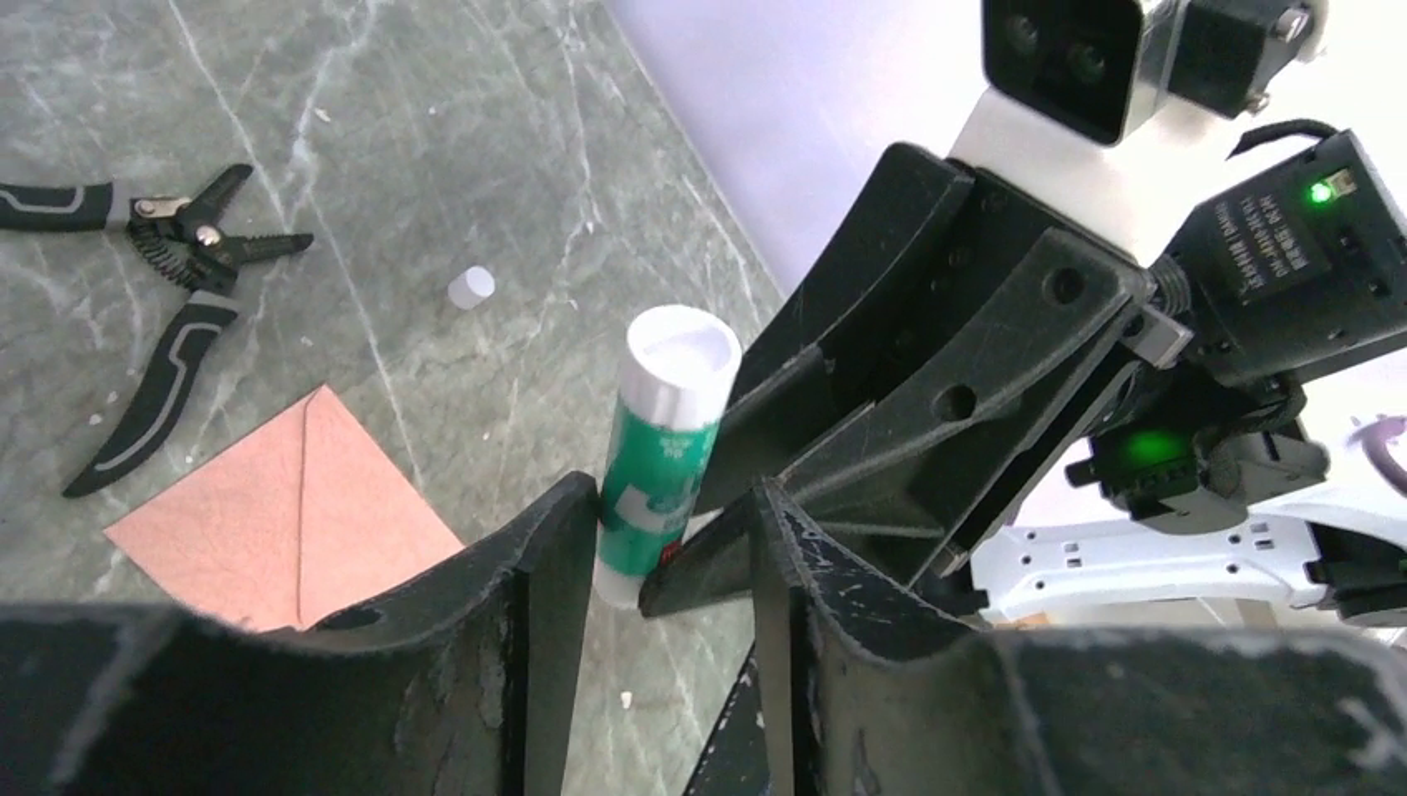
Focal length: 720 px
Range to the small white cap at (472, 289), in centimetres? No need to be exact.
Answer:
42 cm
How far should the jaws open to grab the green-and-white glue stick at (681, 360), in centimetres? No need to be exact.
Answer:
2 cm
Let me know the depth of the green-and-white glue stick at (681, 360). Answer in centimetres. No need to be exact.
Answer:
12 cm
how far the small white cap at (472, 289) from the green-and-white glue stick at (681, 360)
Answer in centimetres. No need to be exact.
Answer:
34 cm
